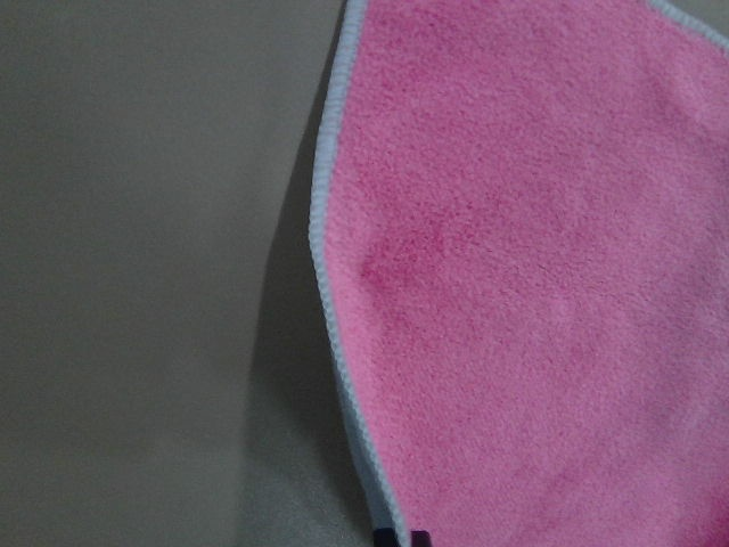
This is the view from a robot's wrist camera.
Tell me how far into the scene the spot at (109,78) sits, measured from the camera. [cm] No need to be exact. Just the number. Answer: 15
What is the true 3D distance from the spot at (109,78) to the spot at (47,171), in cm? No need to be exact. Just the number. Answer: 3
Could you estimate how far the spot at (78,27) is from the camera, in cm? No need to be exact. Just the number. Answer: 15
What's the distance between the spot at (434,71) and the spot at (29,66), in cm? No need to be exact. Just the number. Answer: 12
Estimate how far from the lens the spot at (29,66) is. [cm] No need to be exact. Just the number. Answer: 15
